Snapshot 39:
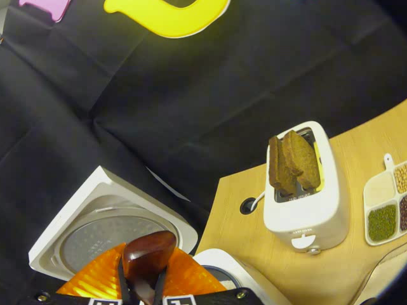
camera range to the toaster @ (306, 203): 271 millimetres
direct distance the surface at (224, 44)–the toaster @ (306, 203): 442 millimetres
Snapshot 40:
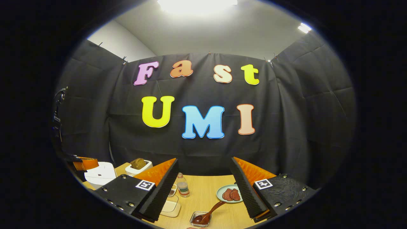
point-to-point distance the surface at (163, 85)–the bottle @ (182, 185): 928 millimetres
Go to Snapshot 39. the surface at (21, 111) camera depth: 583 millimetres
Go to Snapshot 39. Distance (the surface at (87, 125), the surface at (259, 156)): 627 millimetres
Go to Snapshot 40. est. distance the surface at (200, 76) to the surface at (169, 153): 853 millimetres
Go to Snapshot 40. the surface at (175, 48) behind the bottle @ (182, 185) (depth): 1397 millimetres
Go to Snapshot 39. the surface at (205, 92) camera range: 575 millimetres
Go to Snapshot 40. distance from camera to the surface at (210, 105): 877 millimetres
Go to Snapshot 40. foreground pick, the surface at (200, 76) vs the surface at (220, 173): the surface at (220, 173)
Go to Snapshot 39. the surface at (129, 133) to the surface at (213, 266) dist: 579 millimetres
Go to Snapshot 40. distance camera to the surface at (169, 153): 796 millimetres
